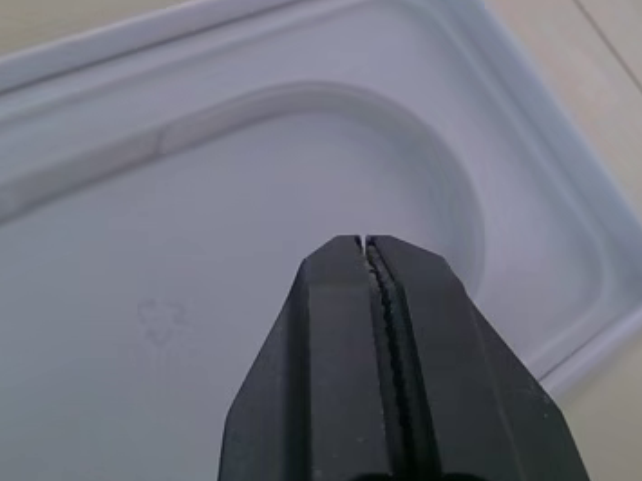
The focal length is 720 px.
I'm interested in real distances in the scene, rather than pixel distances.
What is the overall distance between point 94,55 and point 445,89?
82 millimetres

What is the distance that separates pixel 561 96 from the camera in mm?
188

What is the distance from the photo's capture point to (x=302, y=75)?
0.159 meters

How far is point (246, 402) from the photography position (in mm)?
68

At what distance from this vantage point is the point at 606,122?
19.0 cm

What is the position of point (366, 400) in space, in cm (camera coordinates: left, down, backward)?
(-0.4, 1.4, -6.4)

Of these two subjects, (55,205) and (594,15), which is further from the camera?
(594,15)

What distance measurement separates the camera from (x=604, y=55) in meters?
0.201

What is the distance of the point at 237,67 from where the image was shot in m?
0.154

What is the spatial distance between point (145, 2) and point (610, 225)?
119 millimetres

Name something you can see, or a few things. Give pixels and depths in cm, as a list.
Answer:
- white insert (96,355): 11.7 cm

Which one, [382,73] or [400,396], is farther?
[382,73]

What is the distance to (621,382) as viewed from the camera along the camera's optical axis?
0.157m

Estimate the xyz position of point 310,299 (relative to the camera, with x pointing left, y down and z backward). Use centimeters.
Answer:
(0.1, 0.6, -7.4)

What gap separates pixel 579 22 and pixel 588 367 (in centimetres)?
10.6

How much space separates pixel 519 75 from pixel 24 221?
12.0 cm

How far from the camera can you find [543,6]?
0.660 feet

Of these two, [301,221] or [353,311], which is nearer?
[353,311]
